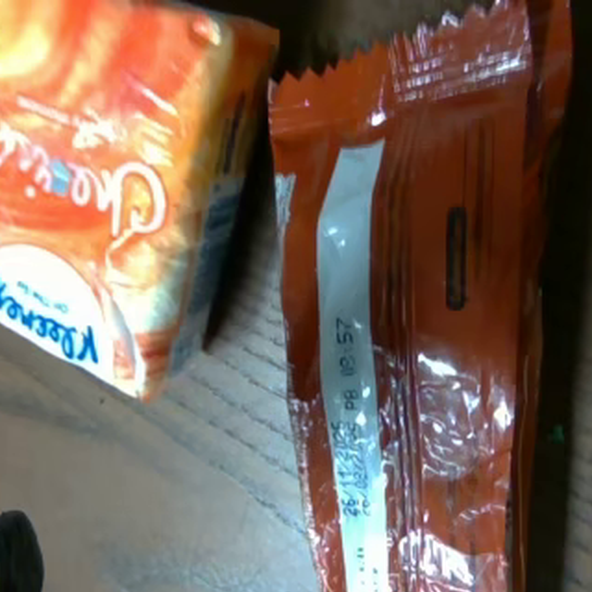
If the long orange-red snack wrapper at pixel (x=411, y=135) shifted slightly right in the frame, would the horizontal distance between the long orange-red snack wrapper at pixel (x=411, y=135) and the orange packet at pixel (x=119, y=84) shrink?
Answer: No.
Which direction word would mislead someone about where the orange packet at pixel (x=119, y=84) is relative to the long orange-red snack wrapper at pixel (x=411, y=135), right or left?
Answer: Right.
